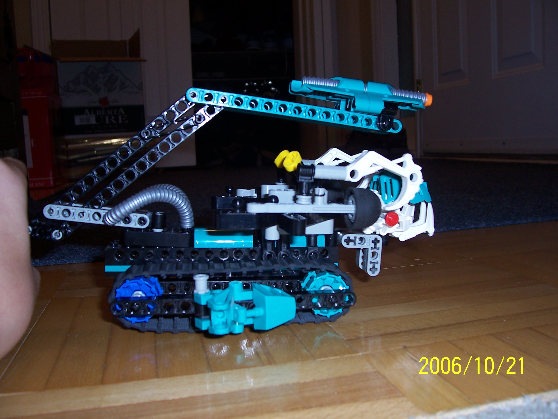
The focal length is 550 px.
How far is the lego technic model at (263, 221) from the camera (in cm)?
31.1
